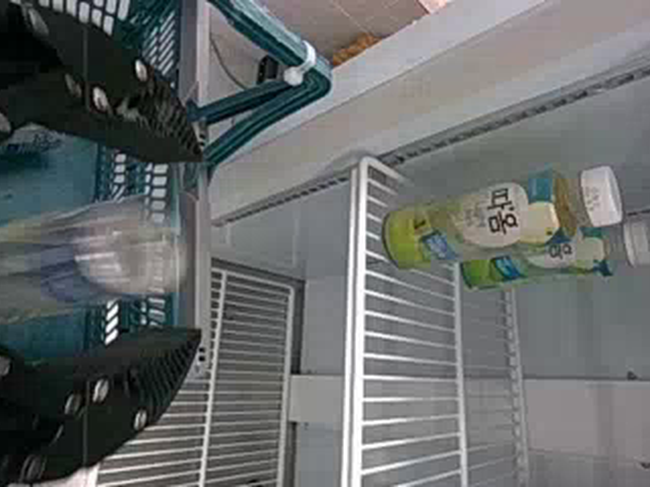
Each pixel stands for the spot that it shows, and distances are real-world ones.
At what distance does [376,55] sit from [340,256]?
0.446m

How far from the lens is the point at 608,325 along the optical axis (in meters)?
0.515

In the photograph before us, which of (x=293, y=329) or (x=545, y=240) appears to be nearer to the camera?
(x=545, y=240)

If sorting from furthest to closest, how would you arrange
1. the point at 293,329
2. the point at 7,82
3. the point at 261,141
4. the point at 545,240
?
the point at 293,329 → the point at 261,141 → the point at 545,240 → the point at 7,82

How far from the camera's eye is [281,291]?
0.889m

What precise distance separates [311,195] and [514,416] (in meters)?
0.380

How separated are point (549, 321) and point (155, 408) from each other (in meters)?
0.551

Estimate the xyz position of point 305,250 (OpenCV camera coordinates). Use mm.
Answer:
(-30, 11, 706)

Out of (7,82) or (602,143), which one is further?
(602,143)

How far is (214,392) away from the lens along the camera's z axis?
2.454 ft

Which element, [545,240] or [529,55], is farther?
[545,240]

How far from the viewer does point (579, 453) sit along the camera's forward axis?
499mm

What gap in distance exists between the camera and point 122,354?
0.134 metres

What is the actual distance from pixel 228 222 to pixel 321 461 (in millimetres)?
471

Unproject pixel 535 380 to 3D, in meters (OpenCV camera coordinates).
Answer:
(0.269, 0.176, 0.549)

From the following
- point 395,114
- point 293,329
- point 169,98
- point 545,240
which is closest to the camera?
point 169,98

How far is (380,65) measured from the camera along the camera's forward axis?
310 mm

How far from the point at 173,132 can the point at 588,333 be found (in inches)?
21.75

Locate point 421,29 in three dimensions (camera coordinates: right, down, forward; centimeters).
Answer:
(6.4, -14.3, 28.9)

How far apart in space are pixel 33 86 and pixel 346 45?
1138mm

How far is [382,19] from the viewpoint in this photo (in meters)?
1.058

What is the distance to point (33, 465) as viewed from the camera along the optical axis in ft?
0.324

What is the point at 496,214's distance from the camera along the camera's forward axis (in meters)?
0.314
